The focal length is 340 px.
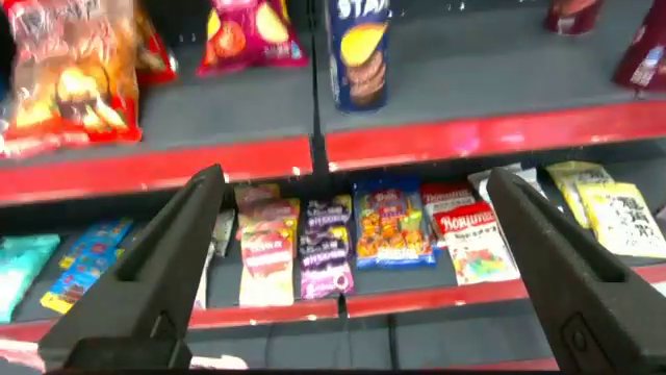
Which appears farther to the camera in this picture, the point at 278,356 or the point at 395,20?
the point at 278,356

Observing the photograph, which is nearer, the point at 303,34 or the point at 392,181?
the point at 303,34

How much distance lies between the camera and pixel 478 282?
676 mm

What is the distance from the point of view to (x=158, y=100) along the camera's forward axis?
465mm

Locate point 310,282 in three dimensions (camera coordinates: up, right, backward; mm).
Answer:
(-179, -52, -693)

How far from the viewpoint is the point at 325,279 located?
69.1 cm

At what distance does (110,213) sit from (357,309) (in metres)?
0.686

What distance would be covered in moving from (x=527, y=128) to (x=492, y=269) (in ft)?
1.303

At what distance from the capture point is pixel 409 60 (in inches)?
18.60

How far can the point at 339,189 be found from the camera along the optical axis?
852 mm

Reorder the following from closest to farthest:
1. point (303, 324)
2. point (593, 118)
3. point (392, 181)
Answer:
point (593, 118), point (392, 181), point (303, 324)

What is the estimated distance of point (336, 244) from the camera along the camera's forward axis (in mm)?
746

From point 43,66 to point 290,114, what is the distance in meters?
0.305

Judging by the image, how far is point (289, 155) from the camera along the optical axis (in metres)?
0.381

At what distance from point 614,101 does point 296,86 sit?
14.71 inches

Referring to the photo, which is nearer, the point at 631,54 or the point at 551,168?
the point at 631,54

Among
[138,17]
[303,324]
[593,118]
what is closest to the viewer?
[593,118]

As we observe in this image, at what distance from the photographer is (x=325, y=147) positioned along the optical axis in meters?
0.384

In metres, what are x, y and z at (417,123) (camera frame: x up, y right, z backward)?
(0.080, 0.090, -0.369)

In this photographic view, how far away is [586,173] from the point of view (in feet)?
2.704

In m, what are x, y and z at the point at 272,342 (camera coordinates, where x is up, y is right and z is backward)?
(-0.440, -0.193, -1.012)

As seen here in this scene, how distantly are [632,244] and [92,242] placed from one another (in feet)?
3.940

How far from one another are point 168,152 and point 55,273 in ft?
2.134
